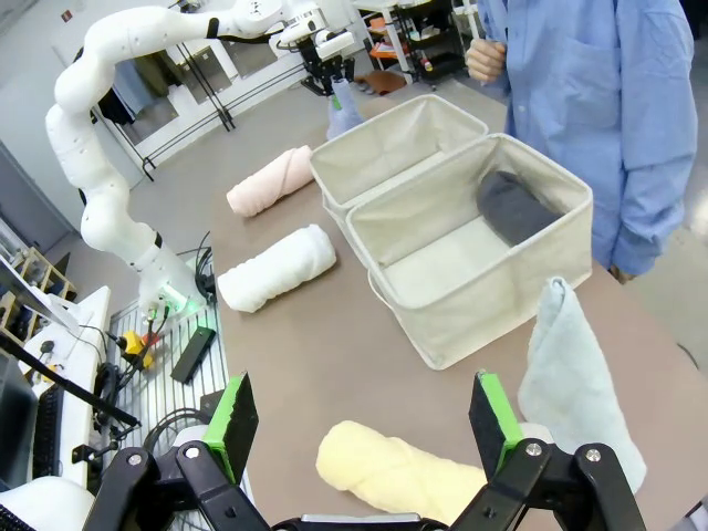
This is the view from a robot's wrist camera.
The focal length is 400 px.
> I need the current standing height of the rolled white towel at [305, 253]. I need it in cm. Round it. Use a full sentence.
In this pose, the height of the rolled white towel at [305, 253] is 8 cm.
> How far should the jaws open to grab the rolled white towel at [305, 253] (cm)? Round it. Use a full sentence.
Side to side, the width of the rolled white towel at [305, 253] is about 8 cm.
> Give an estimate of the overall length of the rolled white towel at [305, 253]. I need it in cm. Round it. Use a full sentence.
The maximum extent of the rolled white towel at [305, 253] is roughly 21 cm.
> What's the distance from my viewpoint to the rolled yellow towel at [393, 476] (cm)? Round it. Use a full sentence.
The rolled yellow towel at [393, 476] lies at roughly 38 cm from the camera.
